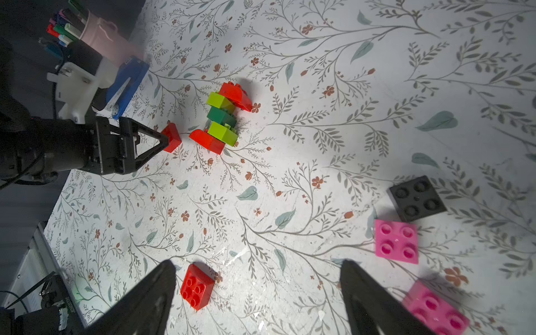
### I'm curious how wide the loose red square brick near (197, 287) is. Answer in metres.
About 0.043 metres across.

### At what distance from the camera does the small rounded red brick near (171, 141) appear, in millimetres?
Approximately 342 millimetres.

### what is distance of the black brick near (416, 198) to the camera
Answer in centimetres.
Approximately 17.2 centimetres.

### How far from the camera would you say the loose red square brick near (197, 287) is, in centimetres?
It's about 24.6 centimetres away.

